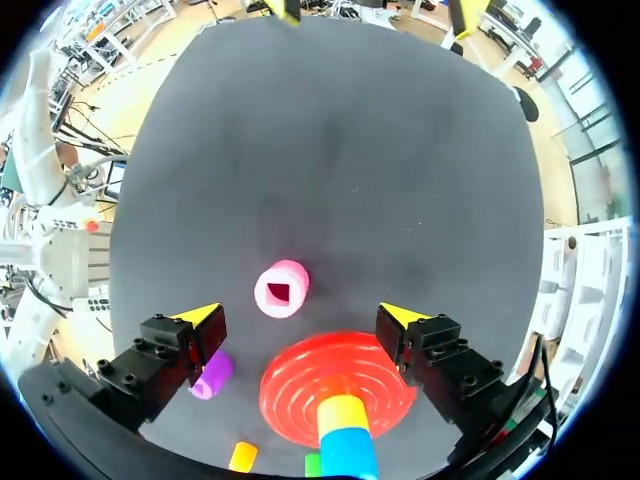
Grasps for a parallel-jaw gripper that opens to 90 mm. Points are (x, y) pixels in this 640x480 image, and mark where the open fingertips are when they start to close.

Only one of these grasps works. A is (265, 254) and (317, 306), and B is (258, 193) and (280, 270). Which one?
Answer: A

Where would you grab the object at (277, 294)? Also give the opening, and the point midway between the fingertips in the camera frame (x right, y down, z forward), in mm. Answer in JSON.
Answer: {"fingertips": [[261, 262], [311, 308]], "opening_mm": 56, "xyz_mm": [-18, 42, 166]}

